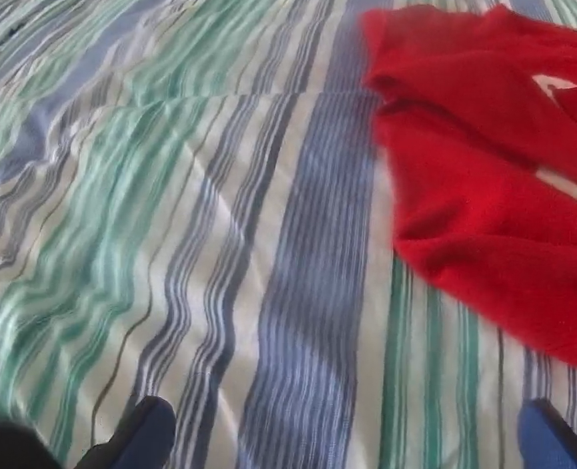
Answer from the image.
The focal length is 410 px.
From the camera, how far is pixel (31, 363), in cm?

Along the camera's viewing axis, pixel (31, 363) is 18.3 centimeters out.

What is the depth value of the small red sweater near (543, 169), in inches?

The range from the camera to the small red sweater near (543, 169) is 9.7 inches.

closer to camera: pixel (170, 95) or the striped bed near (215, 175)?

Between pixel (170, 95) and the striped bed near (215, 175), the one closer to the camera is the striped bed near (215, 175).

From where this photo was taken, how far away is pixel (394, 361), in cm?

The camera is separated from pixel (394, 361) by 18.8 centimeters.

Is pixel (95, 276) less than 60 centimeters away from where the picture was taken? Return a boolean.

true

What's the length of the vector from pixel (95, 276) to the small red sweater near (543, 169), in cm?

The direct distance between pixel (95, 276) and the small red sweater near (543, 169) works out to 30.7 centimeters.

